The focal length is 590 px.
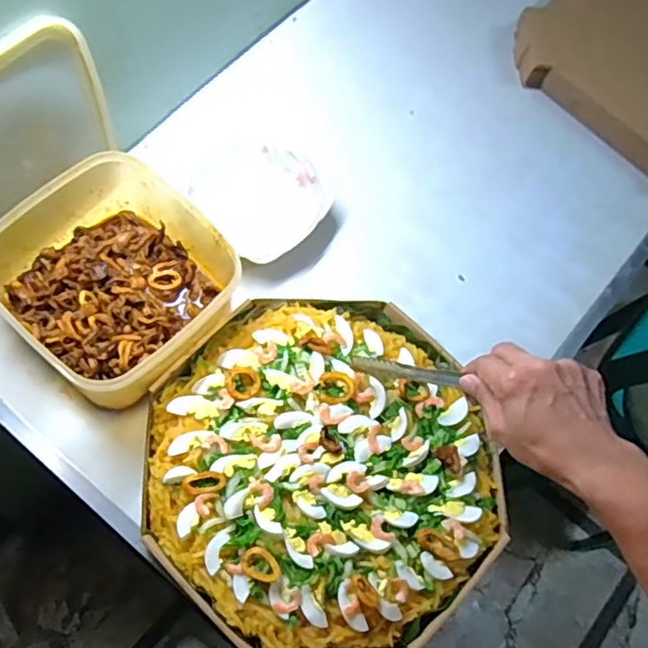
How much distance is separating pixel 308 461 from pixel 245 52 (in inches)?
22.52

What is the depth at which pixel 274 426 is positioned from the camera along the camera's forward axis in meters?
0.576

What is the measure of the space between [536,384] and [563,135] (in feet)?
1.863

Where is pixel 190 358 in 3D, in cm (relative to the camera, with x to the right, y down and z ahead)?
(-14.3, 3.9, 60.9)

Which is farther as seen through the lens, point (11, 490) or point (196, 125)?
point (11, 490)

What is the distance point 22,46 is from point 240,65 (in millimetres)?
359

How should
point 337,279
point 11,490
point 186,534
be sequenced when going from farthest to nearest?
point 11,490 > point 337,279 > point 186,534

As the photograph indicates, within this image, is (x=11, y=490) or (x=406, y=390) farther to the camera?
(x=11, y=490)

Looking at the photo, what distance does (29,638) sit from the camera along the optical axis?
1.082m

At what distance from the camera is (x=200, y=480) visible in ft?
1.756

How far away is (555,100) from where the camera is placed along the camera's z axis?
2.972ft

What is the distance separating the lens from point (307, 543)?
52.9 cm

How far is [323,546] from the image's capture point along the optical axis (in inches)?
20.88

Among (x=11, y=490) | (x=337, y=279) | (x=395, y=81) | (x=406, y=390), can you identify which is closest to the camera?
(x=406, y=390)

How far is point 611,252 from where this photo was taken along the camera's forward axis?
818mm

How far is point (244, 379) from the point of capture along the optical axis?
59.3 centimetres

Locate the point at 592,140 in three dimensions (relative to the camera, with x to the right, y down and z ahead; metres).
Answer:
(0.351, -0.234, 0.893)

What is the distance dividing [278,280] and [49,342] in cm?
26.8

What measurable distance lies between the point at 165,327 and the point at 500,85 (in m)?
0.595

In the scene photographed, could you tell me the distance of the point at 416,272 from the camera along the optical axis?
753mm

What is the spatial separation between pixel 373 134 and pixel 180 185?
0.269m

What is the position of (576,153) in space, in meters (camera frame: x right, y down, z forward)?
(0.331, -0.217, 0.891)
